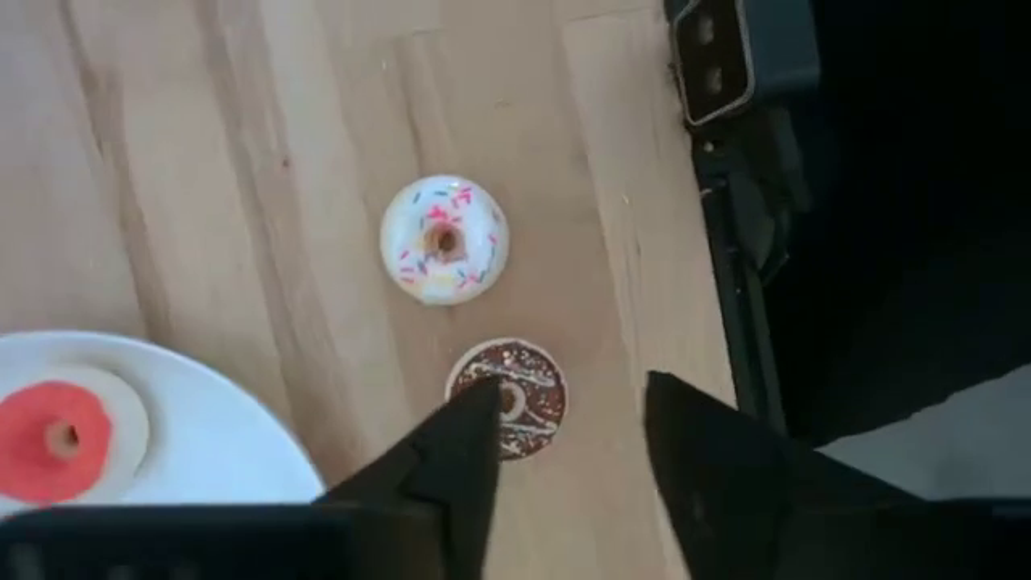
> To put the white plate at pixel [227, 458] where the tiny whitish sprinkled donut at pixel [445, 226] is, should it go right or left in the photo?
Right
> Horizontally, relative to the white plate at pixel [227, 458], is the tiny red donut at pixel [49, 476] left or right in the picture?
Left
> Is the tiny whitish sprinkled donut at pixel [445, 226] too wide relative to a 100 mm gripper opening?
No
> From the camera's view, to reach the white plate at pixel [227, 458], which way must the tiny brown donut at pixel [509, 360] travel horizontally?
Left
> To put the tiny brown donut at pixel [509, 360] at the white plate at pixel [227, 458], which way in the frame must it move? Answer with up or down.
Down
